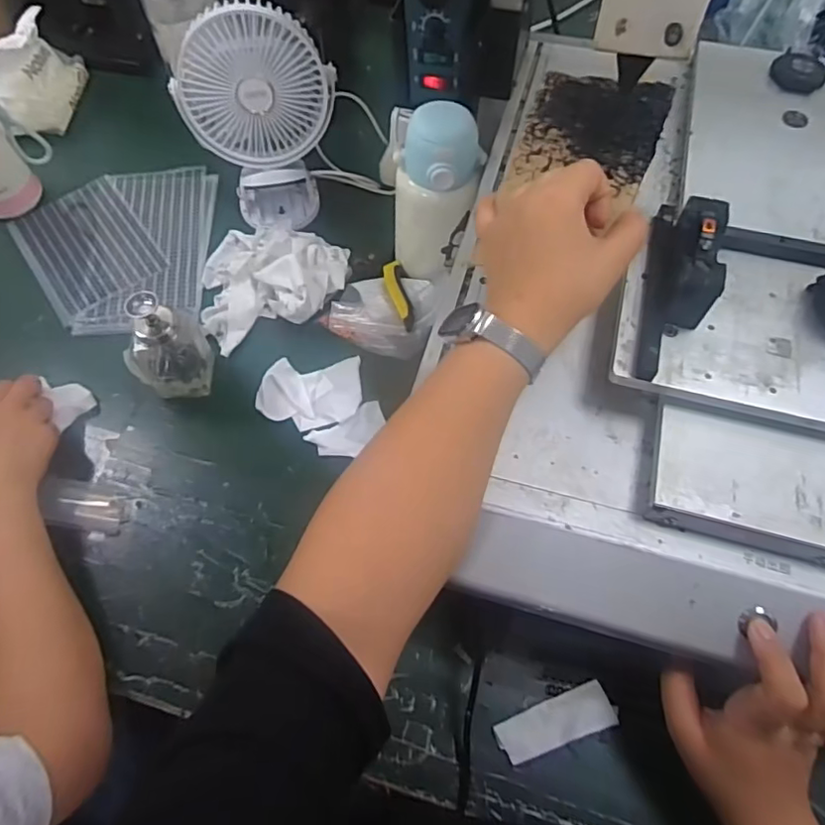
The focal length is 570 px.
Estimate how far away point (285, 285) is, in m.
0.58
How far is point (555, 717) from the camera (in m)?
0.43
